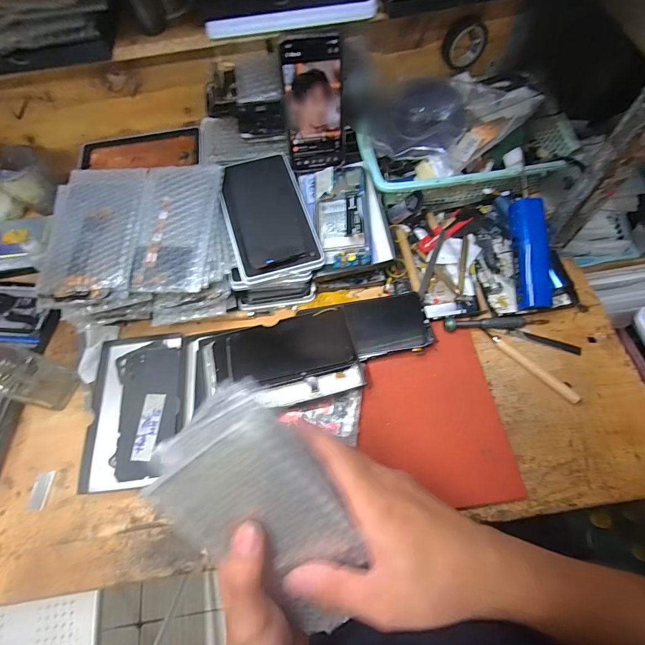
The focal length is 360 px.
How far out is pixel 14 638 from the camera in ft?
1.934

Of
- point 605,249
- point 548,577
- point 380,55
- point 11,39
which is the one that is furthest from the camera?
point 605,249

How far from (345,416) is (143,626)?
0.998 metres

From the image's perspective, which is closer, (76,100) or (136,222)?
(136,222)

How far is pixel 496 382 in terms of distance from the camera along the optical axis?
0.415m

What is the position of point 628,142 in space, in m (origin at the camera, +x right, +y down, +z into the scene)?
(0.290, -0.171, 0.338)

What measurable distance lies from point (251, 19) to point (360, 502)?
0.471 m

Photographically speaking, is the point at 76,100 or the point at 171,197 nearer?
the point at 171,197

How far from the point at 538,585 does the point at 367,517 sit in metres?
0.115

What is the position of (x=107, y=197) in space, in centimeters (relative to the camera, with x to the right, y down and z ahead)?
(-25.2, -14.7, 41.8)

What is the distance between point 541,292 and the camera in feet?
1.390

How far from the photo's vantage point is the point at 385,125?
0.486 metres

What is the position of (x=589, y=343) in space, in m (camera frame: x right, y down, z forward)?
(0.319, 0.025, 0.425)

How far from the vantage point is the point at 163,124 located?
0.523 meters

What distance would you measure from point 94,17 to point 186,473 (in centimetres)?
44.7

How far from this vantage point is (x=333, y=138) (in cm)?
46.8

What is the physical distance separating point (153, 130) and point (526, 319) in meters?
0.584

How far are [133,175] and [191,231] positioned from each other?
113 mm

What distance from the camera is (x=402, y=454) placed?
38.4 cm

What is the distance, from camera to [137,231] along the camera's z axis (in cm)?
40.6

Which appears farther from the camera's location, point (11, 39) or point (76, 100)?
point (76, 100)

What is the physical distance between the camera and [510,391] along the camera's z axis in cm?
41.0

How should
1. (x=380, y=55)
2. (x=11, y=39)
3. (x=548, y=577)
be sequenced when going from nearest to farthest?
(x=548, y=577) < (x=11, y=39) < (x=380, y=55)
